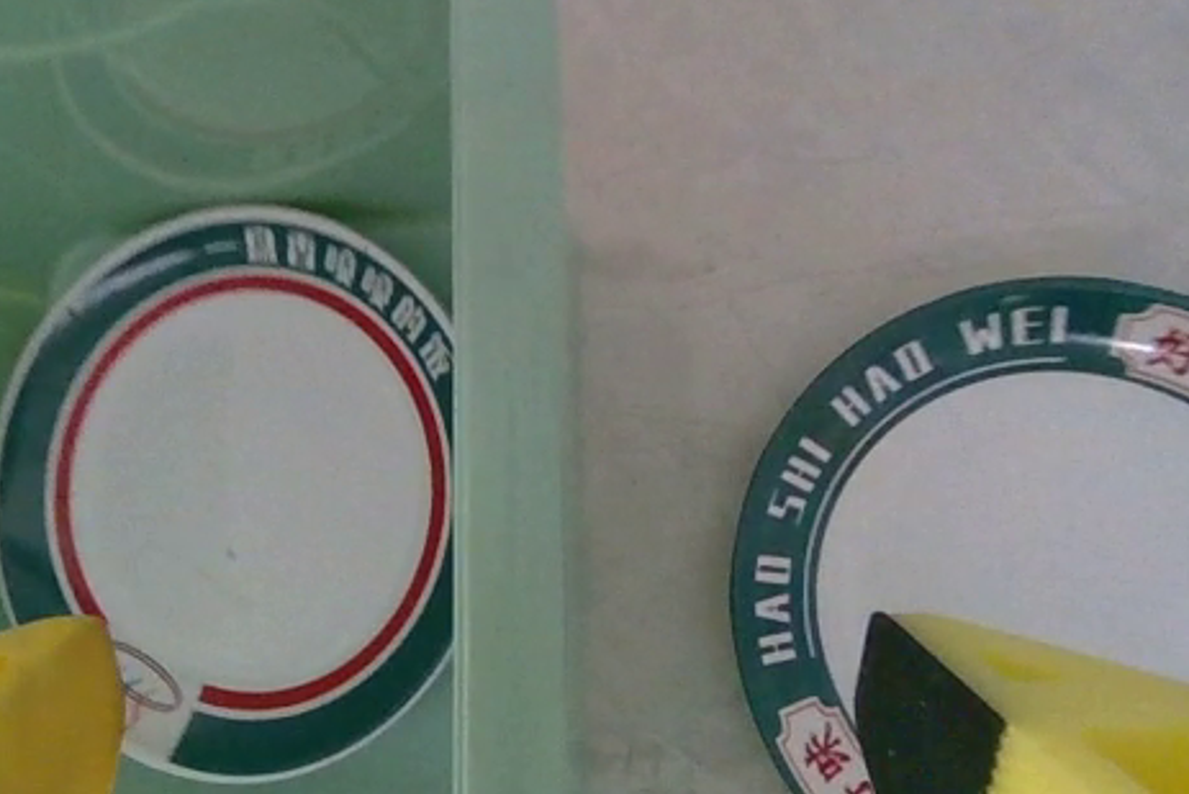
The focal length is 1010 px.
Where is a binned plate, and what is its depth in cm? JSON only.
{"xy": [242, 492], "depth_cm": 33.7}
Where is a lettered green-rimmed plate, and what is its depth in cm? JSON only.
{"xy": [1051, 492], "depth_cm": 28.4}
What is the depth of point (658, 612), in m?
0.308
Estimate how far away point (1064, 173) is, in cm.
30.0
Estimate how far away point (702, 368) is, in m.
0.317
